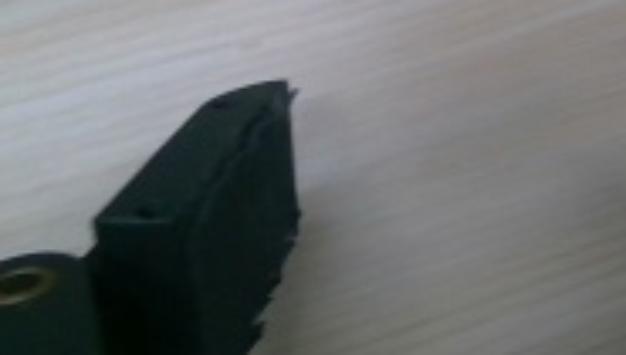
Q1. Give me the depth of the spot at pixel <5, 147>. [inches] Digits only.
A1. 4.9

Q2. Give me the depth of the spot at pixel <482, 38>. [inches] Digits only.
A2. 4.9

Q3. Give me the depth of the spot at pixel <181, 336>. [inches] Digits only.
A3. 2.9

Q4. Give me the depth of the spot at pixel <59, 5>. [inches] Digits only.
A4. 5.2

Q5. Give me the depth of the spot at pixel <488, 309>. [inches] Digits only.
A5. 4.3

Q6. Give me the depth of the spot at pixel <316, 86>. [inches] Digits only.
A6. 4.8

